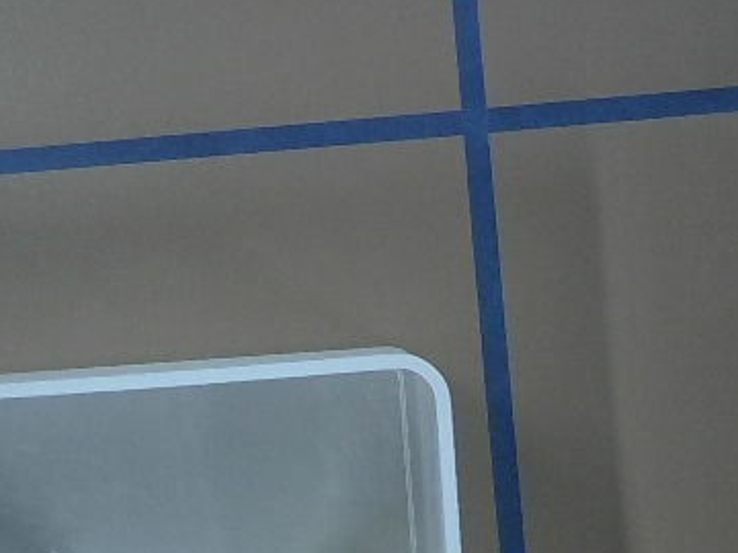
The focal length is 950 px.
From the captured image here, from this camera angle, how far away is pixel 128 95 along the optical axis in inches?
15.02

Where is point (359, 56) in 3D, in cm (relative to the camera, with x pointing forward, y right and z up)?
(37.6, -0.4, 8.8)

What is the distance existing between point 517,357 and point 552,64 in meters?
0.117

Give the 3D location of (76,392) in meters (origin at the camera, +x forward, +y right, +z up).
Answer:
(0.388, -0.116, -0.046)

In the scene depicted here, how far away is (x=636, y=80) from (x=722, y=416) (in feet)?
0.446

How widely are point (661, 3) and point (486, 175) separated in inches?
3.83

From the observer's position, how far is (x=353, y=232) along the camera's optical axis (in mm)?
379

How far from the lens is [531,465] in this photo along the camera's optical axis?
37.8 cm

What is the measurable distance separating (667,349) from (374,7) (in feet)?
0.585

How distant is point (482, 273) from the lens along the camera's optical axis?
37.7 cm

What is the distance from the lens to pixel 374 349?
1.244 feet

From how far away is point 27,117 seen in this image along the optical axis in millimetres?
384

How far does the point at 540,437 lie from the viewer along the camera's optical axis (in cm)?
37.8

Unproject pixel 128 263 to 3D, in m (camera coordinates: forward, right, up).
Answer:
(0.384, -0.096, 0.006)

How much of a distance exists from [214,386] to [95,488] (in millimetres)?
62

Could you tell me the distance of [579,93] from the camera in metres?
0.372

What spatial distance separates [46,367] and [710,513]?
0.268 m

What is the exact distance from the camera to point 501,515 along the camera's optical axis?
0.380 metres
